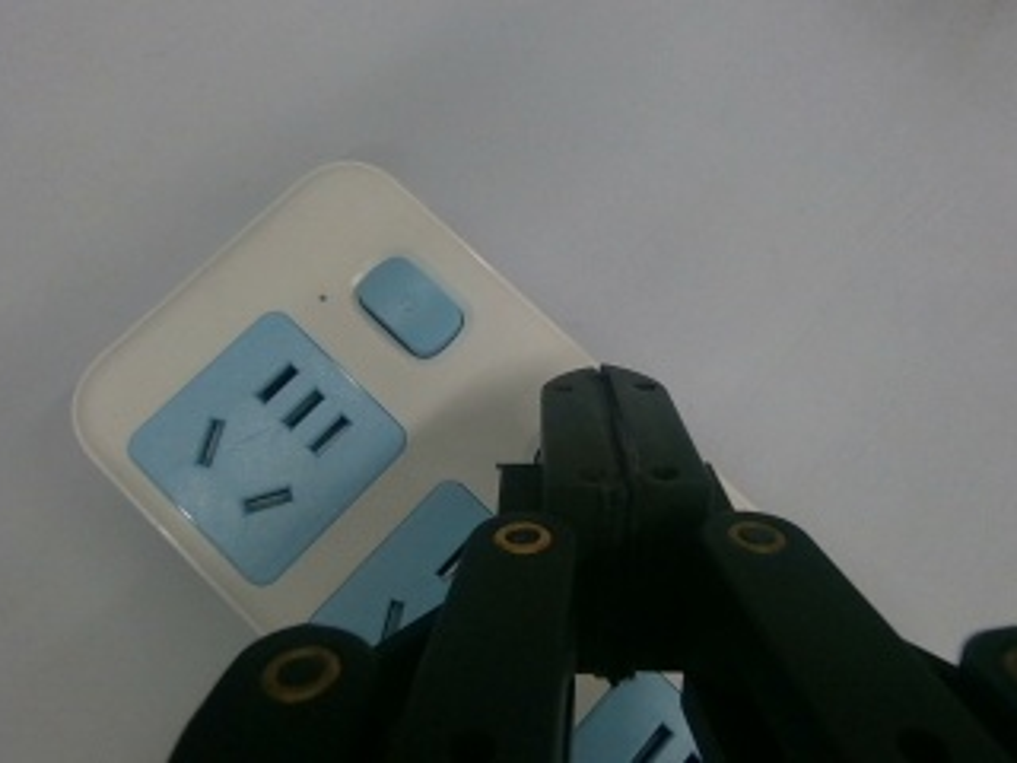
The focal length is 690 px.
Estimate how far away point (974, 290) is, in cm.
16.0
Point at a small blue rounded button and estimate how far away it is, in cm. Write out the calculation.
Location: (411, 306)
Endpoints: (371, 267), (450, 345)
Size in the image = sqrt((450 - 371)^2 + (345 - 267)^2) = 111 px
Actual size: about 2.0 cm
Depth = focal length * actual size / size in the image = 690 * 2.0 / 111 = 12.4 cm
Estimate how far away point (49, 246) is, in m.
0.15
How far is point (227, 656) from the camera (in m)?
0.14
